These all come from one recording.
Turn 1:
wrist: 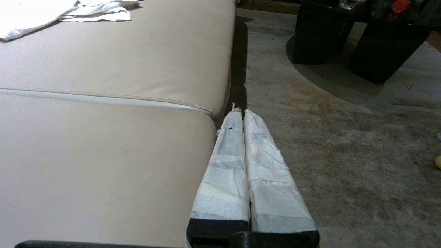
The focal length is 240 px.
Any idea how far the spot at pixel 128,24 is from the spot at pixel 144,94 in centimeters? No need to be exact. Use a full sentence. The 3D distance between the spot at pixel 128,24 and the spot at pixel 144,94 comes to 35 cm.
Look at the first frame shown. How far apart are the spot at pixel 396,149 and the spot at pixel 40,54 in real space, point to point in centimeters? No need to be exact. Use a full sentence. A string stretched from the spot at pixel 396,149 to the spot at pixel 40,54 would measure 136 cm.
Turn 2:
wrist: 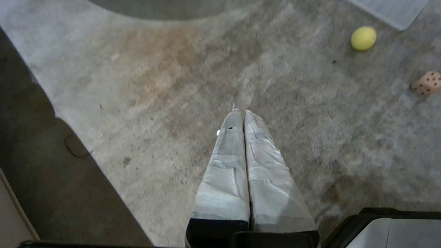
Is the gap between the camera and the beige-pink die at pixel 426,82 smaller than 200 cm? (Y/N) Y.
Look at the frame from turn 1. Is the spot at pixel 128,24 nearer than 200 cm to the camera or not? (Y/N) Y.
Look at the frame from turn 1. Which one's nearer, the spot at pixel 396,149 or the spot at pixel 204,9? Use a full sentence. For the spot at pixel 396,149 versus the spot at pixel 204,9, closer to the camera is the spot at pixel 204,9.
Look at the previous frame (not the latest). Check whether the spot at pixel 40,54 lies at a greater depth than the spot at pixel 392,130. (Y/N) N.
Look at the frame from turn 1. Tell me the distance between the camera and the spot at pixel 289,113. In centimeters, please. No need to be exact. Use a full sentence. Along the camera's viewing axis, the spot at pixel 289,113 is 118 cm out.
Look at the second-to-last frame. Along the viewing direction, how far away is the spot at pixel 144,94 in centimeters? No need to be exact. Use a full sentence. The image puts the spot at pixel 144,94 at a depth of 51 cm.
